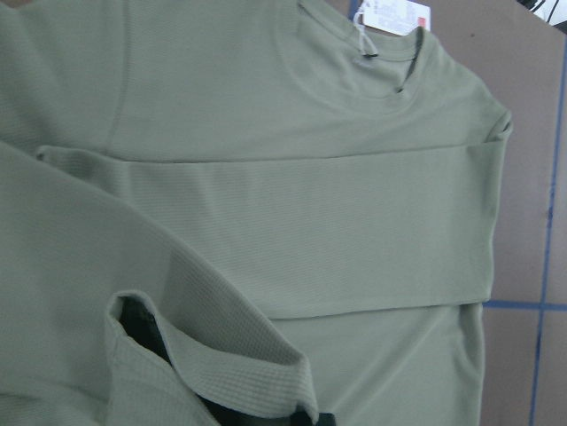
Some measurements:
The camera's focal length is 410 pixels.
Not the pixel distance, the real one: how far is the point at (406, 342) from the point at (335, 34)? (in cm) About 33.0 centimetres
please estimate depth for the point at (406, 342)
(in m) About 0.450 metres
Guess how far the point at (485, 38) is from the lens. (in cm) About 52.6 centimetres
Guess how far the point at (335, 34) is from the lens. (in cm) About 40.5 centimetres
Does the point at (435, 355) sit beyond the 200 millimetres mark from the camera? Yes
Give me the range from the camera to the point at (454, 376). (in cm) About 49.4 centimetres
